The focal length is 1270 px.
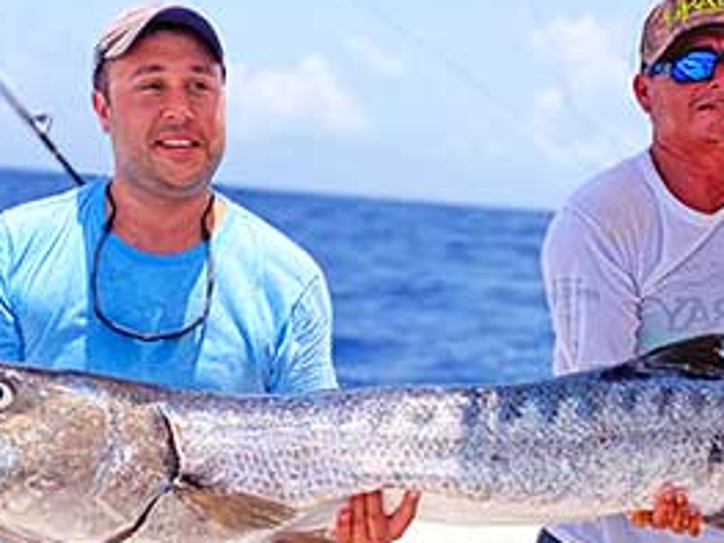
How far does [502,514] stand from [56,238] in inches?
36.4

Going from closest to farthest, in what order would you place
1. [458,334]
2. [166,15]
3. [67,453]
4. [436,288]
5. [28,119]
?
1. [67,453]
2. [166,15]
3. [28,119]
4. [458,334]
5. [436,288]

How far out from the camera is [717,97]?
237 cm

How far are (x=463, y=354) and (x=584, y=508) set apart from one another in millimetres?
12204

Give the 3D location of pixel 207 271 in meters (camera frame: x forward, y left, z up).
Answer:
(2.30, 0.28, 0.00)

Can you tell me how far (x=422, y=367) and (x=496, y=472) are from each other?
11074 mm

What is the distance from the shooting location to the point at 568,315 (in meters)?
2.41

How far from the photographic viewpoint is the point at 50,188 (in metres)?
49.8

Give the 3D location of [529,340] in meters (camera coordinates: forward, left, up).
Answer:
(15.08, -2.00, -0.82)

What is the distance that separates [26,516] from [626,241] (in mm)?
1219

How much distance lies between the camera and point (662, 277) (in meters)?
2.45

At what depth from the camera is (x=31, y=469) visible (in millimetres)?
1889

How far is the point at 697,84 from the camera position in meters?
2.38

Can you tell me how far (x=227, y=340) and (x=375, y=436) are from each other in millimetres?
366

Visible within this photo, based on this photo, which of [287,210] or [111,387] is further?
[287,210]

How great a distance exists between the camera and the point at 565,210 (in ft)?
8.03

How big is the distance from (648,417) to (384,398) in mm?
466

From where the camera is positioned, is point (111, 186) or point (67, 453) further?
point (111, 186)

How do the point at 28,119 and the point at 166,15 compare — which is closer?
the point at 166,15

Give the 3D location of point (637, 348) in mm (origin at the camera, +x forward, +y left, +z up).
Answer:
(2451, -535, -150)

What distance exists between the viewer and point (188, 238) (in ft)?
7.65

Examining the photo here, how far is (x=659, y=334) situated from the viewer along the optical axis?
8.05 ft

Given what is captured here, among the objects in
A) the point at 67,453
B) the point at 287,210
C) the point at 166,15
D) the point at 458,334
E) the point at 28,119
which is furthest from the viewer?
the point at 287,210
